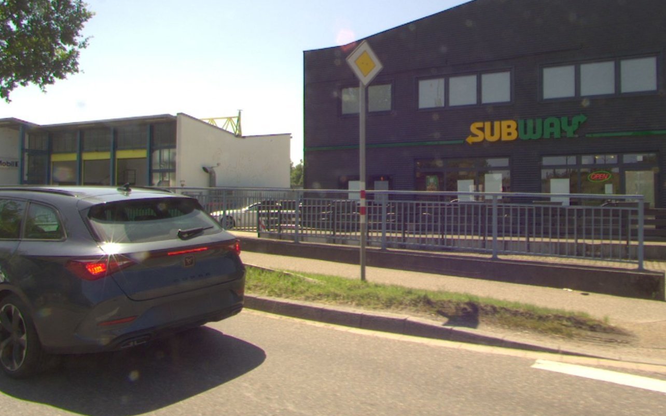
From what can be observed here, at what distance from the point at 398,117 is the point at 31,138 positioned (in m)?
30.1

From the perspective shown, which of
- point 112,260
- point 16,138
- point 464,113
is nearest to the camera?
point 112,260

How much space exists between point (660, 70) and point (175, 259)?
15.5 m

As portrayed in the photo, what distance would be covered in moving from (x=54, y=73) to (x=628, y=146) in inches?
641

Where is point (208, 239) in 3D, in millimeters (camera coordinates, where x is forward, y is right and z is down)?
(4473, -1030, 249)

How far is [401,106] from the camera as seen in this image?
61.4 feet

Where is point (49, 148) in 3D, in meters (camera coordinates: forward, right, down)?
(36.64, -18.86, -3.91)

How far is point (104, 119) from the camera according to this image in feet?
108

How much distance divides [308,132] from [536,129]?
9.12m

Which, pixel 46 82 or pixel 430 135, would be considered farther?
pixel 430 135

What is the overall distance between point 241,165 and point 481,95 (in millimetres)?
21209

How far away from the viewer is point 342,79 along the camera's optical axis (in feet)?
65.8

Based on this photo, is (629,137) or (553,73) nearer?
(629,137)

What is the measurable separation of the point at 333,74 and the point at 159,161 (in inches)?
614

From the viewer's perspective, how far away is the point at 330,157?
805 inches

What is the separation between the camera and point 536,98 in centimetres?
1614

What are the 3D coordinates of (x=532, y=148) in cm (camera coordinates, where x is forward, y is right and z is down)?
(1623, 666, -190)

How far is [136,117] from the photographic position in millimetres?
31488

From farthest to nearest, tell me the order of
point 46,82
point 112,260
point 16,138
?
point 16,138 → point 46,82 → point 112,260

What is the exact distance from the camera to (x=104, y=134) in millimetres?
34191

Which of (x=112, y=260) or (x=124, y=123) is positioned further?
(x=124, y=123)

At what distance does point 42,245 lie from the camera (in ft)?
14.3

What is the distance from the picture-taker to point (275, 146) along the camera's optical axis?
38257 mm
